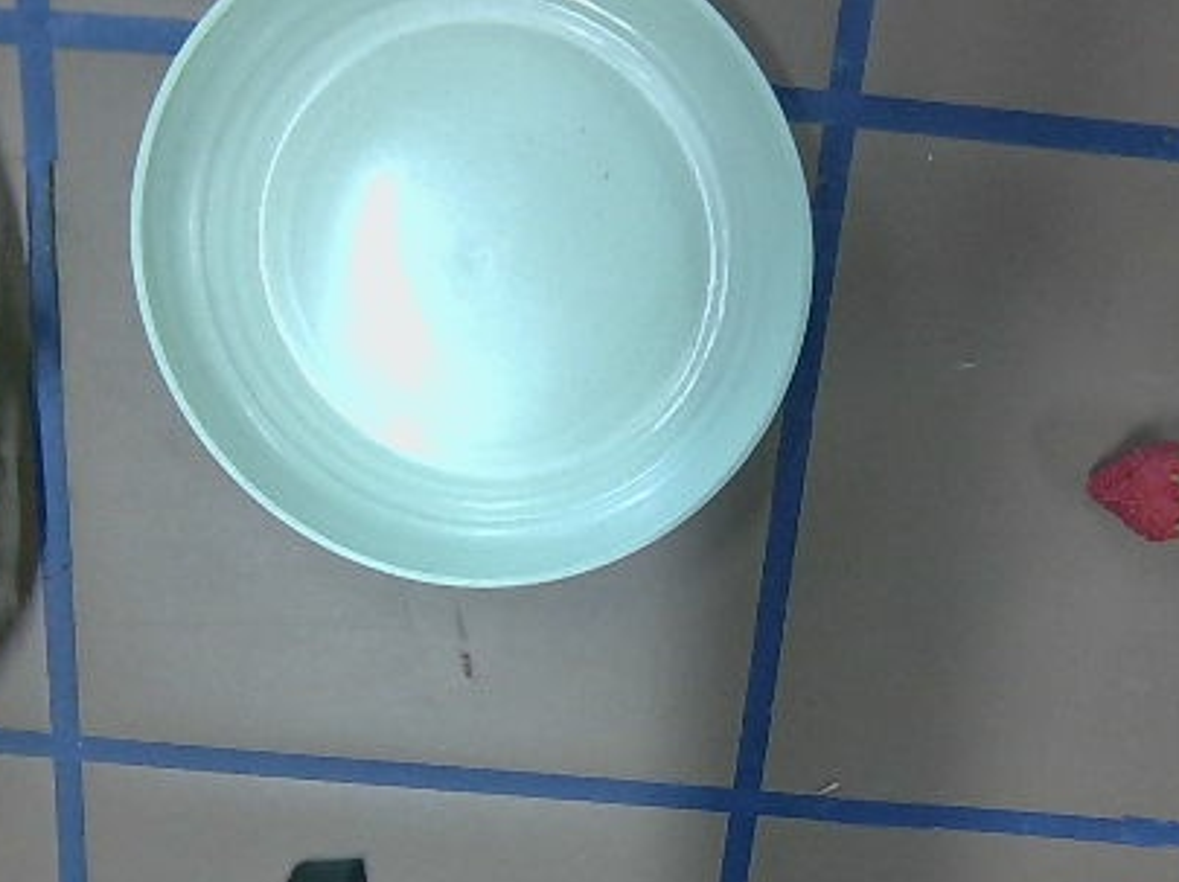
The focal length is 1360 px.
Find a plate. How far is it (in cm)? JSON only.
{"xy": [473, 240], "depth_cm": 41.5}
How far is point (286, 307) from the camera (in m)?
0.418
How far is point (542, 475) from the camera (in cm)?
43.6
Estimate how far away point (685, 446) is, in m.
0.427
